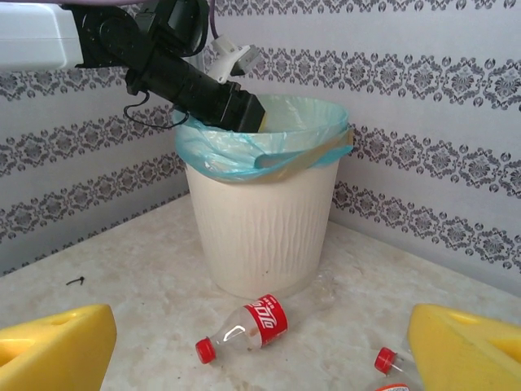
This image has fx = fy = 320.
What is the lateral distance, with direction, from the gripper tips to the red-labelled bottle @ 248,327, in meters? left: 0.016
In the image from the wrist camera, what shift lines the gripper up on the red-capped bottle @ 384,359, in meters? right: 0.158 and down: 0.288
What is the current distance between the fingertips and the bin @ 260,220, in meters? Just the number. 0.363
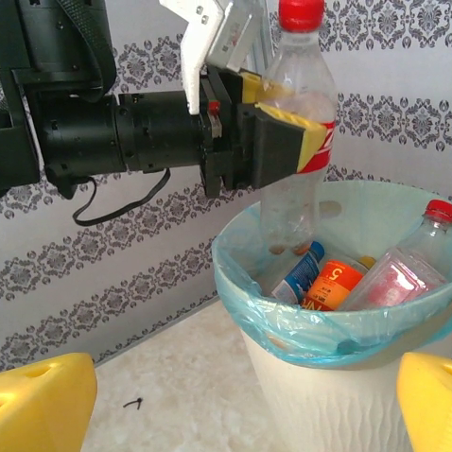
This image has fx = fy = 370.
What is the lateral distance, with direction, from the gripper tips to the bottle @ 294,84, in meters? right: 0.036
